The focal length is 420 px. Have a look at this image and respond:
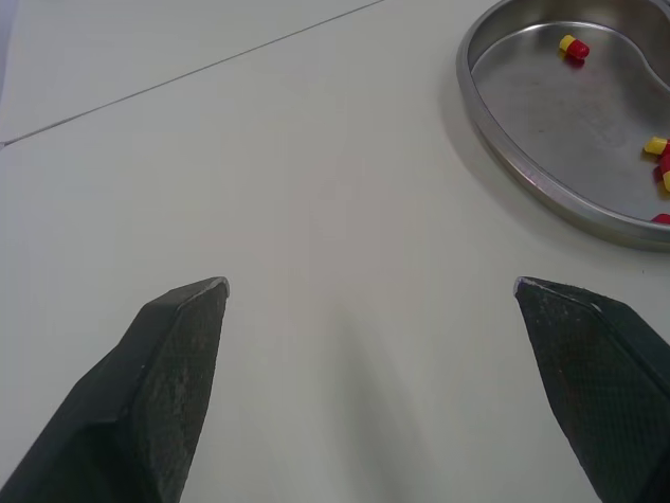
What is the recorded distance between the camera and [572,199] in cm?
17.0

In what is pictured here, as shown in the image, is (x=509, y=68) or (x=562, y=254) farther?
(x=509, y=68)

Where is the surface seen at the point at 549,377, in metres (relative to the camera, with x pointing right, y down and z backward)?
(0.045, 0.027, -0.087)

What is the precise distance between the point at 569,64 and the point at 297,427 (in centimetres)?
24.4

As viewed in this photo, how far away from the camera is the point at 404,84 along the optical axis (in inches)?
9.73

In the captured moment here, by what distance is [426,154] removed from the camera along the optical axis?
0.22 meters

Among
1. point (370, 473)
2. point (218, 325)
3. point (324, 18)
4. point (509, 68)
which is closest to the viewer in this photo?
point (218, 325)

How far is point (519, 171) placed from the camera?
188 mm

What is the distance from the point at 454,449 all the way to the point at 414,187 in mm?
119

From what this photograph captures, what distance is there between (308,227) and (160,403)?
0.496 ft

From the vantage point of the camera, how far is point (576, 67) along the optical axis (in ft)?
0.77

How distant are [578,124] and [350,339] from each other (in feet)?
0.54

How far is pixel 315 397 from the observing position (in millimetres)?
167

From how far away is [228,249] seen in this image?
0.692 feet

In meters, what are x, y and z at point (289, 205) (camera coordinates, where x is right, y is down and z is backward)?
(-0.024, -0.024, -0.218)

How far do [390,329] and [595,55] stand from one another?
203 millimetres

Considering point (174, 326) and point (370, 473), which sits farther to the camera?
point (370, 473)

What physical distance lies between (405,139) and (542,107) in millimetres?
78

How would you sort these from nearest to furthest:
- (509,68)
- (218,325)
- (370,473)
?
(218,325)
(370,473)
(509,68)

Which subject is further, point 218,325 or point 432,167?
point 432,167

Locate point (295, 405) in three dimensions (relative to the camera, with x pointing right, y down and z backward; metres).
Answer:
(-0.016, 0.062, -0.167)

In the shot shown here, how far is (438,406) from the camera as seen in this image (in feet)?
0.52

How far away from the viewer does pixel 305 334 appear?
0.18 metres
